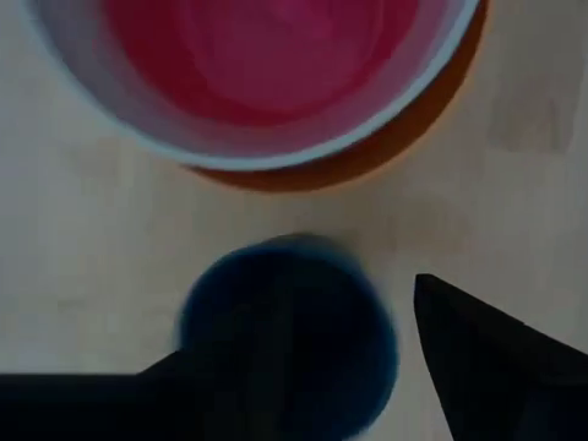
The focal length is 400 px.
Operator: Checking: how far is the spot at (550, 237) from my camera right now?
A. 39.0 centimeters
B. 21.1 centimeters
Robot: B. 21.1 centimeters
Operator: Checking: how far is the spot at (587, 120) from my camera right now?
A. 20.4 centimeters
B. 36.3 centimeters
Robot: A. 20.4 centimeters
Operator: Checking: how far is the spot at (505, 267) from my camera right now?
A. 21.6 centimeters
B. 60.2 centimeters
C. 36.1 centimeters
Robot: A. 21.6 centimeters
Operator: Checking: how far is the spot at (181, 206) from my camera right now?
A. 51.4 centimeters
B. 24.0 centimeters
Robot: B. 24.0 centimeters
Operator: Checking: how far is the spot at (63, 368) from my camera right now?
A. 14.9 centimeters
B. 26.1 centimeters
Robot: B. 26.1 centimeters
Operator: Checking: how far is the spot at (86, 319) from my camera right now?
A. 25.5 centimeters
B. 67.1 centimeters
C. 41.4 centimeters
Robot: A. 25.5 centimeters
